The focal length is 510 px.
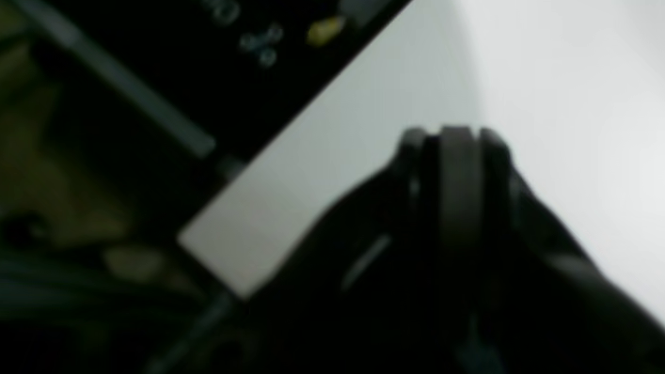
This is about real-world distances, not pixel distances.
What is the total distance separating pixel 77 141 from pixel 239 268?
108.8cm

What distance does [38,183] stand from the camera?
1.187 meters

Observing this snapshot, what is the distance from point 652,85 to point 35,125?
1.282 m

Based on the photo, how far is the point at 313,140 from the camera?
9.97 inches

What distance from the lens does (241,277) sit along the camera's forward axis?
23.5 cm

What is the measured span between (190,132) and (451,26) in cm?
58.1

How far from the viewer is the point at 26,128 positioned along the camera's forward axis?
124.6 centimetres

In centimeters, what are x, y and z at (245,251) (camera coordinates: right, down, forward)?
(-3.7, 2.9, 23.9)

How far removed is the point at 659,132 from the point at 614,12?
0.073 meters

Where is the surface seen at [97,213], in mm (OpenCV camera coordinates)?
(-450, 54, 1126)

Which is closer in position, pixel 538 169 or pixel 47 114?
pixel 538 169

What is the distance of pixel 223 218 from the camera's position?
247 millimetres

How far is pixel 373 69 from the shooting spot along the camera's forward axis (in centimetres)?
26.2

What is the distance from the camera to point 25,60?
1.313 m

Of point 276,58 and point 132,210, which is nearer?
point 276,58

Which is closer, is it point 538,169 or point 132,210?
point 538,169

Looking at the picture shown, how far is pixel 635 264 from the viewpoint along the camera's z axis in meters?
0.200

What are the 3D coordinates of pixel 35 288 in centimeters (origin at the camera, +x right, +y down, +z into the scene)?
(-29.2, 10.3, 58.7)

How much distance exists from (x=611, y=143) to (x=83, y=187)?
112.4cm

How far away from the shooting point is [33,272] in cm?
58.6

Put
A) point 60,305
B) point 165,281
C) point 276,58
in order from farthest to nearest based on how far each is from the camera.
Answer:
point 165,281 → point 276,58 → point 60,305

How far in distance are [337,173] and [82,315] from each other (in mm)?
530

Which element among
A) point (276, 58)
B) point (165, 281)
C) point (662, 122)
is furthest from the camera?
point (165, 281)
